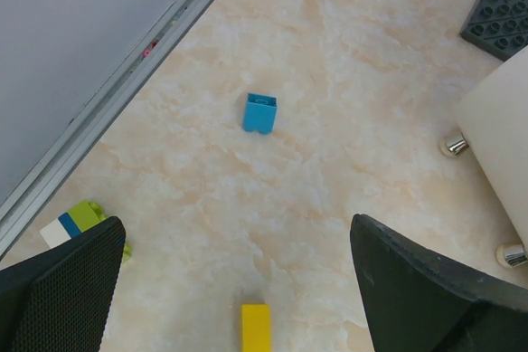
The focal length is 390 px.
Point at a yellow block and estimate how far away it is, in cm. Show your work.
Pixel: (255, 313)
Edge pixels: (241, 335), (271, 335)
Apparent span = 271 - 241 = 30 px
Actual span: about 2.6 cm
Distance = focal length * actual span / apparent span = 390 * 2.6 / 30 = 33.8 cm
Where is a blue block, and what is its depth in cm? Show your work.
Pixel: (260, 103)
Edge pixels: (257, 130), (263, 95)
Apparent span = sqrt((263 - 257)^2 + (130 - 95)^2) = 36 px
Actual span: about 3.7 cm
Distance = focal length * actual span / apparent span = 390 * 3.7 / 36 = 40.1 cm
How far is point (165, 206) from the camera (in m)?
0.389
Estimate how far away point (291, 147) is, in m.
0.417
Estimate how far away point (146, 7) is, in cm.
46.4
